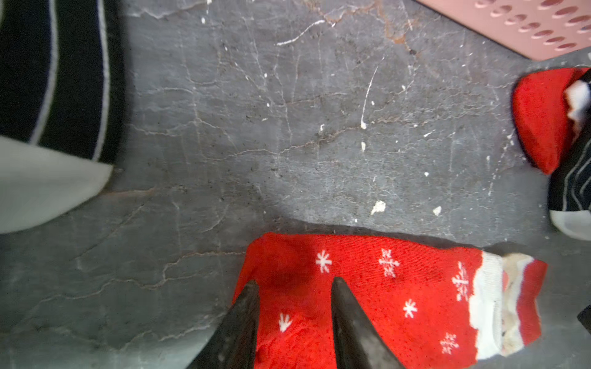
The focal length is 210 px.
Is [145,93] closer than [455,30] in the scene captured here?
Yes

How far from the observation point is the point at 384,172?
5.36 inches

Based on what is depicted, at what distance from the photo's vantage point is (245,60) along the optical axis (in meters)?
0.108

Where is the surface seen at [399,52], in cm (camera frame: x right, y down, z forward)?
(6.9, -7.7, 13.7)

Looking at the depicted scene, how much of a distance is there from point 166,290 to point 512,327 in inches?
9.69

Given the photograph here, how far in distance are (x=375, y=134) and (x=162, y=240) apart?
13.2 cm

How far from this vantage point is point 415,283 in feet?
0.425

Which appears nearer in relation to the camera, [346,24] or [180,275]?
[180,275]

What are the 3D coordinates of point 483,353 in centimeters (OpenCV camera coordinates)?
(13.7, 12.1, 15.0)

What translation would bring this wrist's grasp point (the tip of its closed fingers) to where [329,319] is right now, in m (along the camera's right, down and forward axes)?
(0.019, 0.023, 0.017)

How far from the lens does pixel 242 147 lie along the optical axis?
0.109 m

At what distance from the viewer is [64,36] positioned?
0.080 metres

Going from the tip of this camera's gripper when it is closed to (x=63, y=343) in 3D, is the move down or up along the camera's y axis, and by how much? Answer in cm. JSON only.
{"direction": "down", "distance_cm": 1.7}

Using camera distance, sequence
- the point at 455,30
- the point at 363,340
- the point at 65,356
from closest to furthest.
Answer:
1. the point at 363,340
2. the point at 65,356
3. the point at 455,30

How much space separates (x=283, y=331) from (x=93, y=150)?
116 millimetres

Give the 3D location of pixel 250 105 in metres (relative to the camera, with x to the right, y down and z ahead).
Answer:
(-0.023, -0.035, 0.109)

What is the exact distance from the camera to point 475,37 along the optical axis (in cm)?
15.8

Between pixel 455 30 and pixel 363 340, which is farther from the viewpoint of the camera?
pixel 455 30

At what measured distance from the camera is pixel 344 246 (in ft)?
0.388

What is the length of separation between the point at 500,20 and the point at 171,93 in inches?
8.29

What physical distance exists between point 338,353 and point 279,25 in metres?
0.150

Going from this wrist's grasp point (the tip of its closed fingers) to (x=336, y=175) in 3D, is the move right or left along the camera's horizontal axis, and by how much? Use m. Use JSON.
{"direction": "right", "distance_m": 0.025}

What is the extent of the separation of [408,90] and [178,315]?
18.3 cm

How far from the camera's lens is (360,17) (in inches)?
5.03

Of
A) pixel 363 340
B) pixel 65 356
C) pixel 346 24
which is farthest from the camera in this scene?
pixel 346 24

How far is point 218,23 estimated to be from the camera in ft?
0.341

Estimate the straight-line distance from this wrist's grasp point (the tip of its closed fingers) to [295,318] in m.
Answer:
0.022
